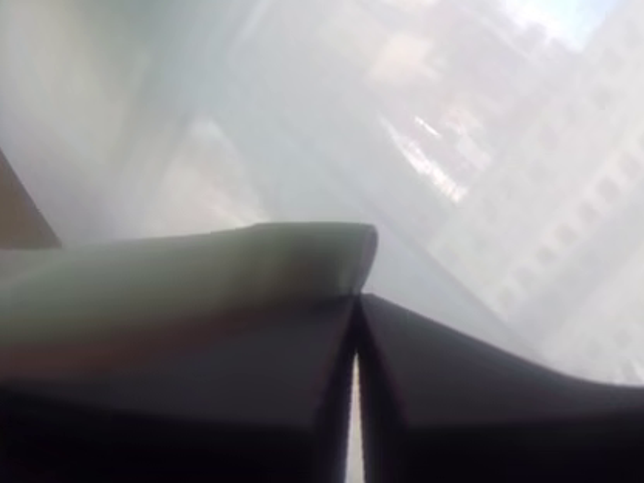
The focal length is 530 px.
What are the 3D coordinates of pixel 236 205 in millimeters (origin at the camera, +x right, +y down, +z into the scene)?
(-123, -50, 755)

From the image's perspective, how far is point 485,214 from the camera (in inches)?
23.13

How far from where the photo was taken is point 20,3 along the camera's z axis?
35.87 inches

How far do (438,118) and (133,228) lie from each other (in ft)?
1.811

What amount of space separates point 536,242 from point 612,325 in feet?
0.450

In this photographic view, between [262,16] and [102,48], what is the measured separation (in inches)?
13.31

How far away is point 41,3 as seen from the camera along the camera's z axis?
87.5 cm

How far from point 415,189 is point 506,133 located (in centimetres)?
12.8

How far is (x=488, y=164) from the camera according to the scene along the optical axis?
0.570 metres

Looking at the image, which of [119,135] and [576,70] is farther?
[119,135]

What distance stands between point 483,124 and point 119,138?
59.2 centimetres

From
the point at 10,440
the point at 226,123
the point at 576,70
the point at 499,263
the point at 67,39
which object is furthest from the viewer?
the point at 67,39

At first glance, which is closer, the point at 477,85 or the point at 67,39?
the point at 477,85

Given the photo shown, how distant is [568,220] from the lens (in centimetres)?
54.1

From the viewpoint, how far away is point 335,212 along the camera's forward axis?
0.680m

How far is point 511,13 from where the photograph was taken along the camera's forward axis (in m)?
0.508

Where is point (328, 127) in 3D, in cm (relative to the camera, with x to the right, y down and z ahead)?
(0.8, -14.1, 65.4)

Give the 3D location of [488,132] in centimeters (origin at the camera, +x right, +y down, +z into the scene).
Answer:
(18.4, -11.9, 55.9)

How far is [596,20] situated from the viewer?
0.466 meters

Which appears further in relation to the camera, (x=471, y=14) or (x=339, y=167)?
(x=339, y=167)

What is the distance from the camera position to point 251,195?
73.6cm

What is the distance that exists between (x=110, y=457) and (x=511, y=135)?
570mm

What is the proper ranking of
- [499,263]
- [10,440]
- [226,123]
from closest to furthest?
[10,440] < [499,263] < [226,123]
